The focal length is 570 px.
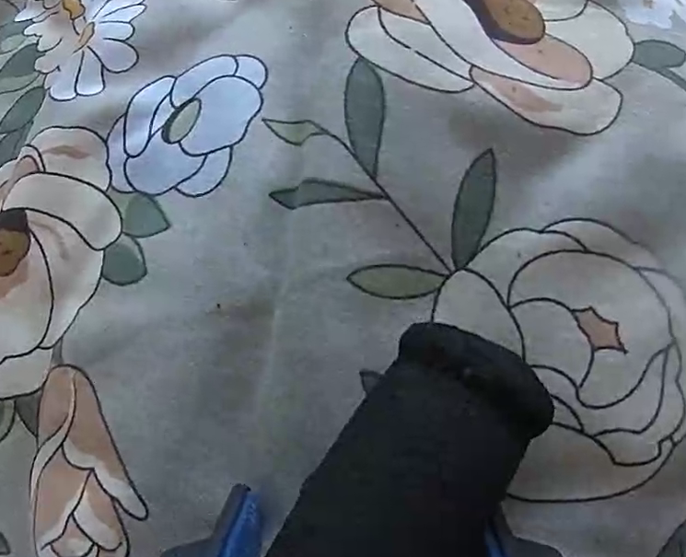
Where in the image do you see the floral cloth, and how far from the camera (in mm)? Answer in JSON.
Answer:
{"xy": [268, 192], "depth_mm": 136}

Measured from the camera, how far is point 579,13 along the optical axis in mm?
146

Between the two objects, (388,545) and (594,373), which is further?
(594,373)

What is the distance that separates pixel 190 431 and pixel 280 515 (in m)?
0.028

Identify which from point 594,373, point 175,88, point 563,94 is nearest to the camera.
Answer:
point 594,373

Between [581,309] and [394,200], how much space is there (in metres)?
0.049

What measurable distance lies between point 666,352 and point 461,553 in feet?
0.209

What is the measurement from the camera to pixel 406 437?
9.1 cm

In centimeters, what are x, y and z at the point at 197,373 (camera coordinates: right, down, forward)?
(-3.3, 2.1, 12.4)

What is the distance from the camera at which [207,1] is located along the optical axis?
0.170 meters

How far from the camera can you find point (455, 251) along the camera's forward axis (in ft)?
0.406

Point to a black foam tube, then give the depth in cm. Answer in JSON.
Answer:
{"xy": [406, 478], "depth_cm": 8.8}

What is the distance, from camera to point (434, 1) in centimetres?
15.1

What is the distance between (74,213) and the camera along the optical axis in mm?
148

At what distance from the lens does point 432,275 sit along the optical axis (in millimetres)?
123

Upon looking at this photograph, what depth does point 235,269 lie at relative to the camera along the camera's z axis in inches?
5.12

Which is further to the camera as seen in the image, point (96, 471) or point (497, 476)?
point (96, 471)

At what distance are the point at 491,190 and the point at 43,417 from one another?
0.411ft

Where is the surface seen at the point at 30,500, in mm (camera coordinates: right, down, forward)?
(-83, 55, 123)
